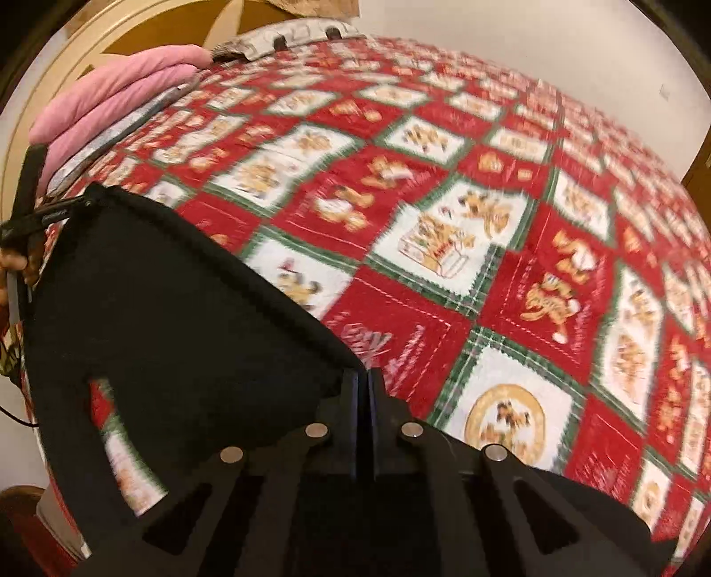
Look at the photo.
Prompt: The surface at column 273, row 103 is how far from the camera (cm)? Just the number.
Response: 32.0

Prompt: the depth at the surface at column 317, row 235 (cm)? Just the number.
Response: 19.6

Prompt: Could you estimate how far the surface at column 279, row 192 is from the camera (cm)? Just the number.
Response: 21.8

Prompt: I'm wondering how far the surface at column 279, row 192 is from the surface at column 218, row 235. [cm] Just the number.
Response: 6.5

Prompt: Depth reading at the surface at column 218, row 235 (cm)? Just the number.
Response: 19.6

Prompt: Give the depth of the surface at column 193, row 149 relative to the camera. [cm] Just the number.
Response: 27.2

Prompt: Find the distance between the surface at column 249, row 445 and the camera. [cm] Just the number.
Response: 11.8

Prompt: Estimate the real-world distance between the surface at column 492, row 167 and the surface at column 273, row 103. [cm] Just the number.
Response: 32.9

